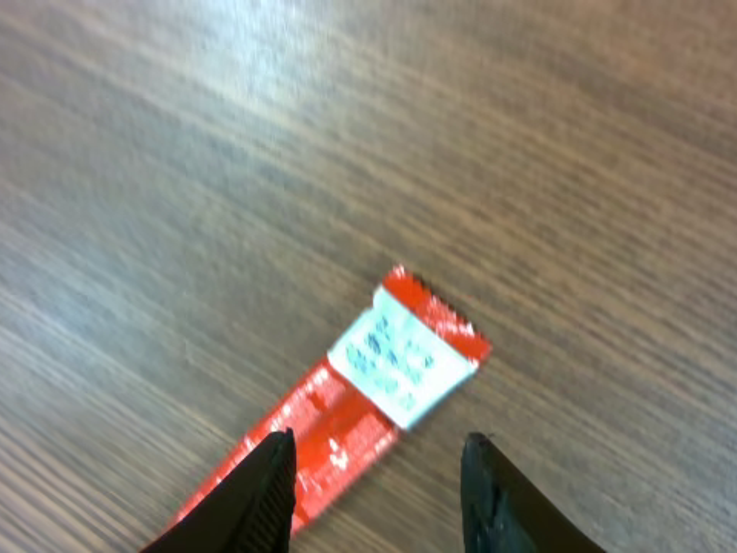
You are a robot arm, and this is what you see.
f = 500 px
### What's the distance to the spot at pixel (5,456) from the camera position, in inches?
7.0

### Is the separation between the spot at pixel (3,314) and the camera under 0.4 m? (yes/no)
Yes.

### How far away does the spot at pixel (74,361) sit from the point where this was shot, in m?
0.166

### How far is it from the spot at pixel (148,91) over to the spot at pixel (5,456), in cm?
13.9

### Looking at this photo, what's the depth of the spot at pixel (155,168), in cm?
14.9

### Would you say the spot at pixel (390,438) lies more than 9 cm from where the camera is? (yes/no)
Yes.

